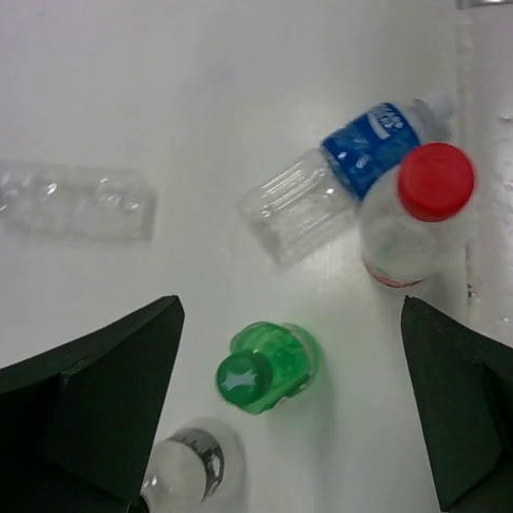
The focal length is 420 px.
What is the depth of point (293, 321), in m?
0.389
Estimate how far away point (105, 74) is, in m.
0.463
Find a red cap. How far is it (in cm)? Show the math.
Location: (436, 179)
Opposite edges: (436, 143), (436, 221)
Span in the image = 221 - 143 = 78 px
Actual span ≈ 3.2 cm
Distance from the camera = focal length × actual span / span in the image = 420 × 3.2 / 78 = 17.2 cm
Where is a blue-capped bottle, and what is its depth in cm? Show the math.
Location: (306, 205)
Opposite edges: (257, 239), (451, 101)
Span in the image = √((451 - 257)² + (239 - 101)²) = 238 px
Actual span ≈ 21.5 cm
Distance from the camera = focal length × actual span / span in the image = 420 × 21.5 / 238 = 37.9 cm
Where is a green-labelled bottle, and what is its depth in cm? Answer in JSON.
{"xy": [270, 366], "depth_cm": 25.1}
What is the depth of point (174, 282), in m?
0.413
